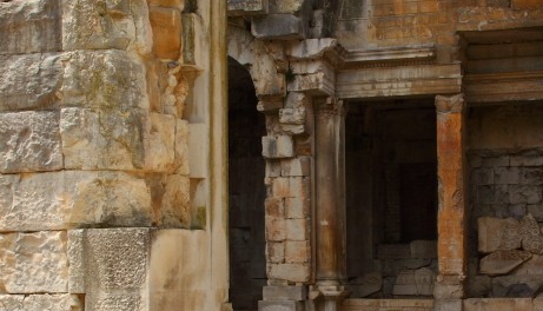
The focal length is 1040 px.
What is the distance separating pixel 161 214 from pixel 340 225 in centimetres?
886

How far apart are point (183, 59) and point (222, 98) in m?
0.63

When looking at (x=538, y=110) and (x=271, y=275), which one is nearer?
(x=271, y=275)

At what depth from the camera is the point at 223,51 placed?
22.9 ft

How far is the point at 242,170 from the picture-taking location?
19748mm

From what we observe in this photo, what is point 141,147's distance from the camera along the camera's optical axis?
588cm

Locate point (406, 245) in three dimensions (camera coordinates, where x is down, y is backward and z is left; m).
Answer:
(1.60, -18.32, -2.41)

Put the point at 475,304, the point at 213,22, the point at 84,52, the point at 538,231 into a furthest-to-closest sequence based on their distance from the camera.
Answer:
the point at 538,231 > the point at 475,304 > the point at 213,22 > the point at 84,52

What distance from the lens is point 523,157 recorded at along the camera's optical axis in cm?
1742

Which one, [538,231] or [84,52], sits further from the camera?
[538,231]

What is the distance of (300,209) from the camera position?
14398 millimetres

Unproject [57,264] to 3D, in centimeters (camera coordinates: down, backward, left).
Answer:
(61, -579, 119)

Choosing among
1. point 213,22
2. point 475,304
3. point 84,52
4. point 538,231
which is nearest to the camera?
point 84,52

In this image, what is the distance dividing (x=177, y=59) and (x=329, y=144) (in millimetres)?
8557

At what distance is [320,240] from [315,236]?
0.11 metres

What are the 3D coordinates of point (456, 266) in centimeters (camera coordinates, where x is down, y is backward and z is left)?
(153, -1413, -255)

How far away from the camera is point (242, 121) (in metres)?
19.7

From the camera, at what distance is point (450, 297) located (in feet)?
46.0

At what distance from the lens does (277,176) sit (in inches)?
577

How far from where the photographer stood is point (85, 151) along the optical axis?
577 centimetres

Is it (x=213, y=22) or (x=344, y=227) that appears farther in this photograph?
(x=344, y=227)

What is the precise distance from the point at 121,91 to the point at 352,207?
12.7 metres

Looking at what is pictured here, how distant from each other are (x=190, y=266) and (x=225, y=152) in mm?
1140
